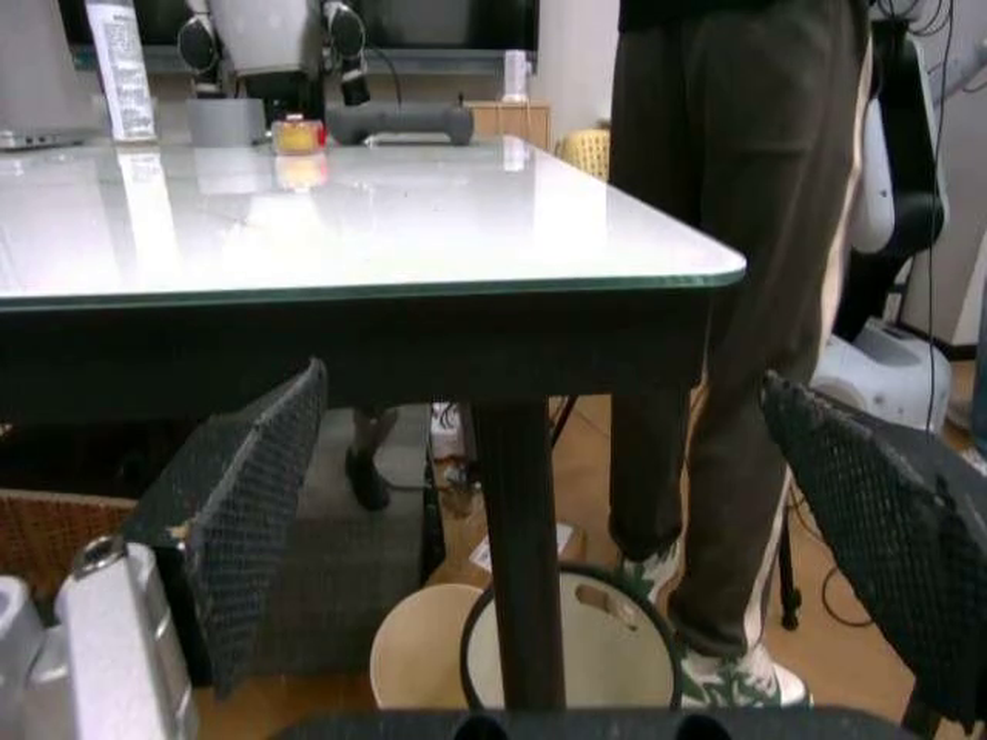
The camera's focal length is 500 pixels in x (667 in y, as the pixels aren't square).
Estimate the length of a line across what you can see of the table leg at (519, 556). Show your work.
Real size ≈ 4.3 cm
Edges: (492, 558), (555, 554)
Apparent size = √((555 - 492)² + (558 - 554)²) = 63 px
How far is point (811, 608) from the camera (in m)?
1.152
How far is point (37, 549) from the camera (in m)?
0.947
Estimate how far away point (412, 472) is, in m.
1.344
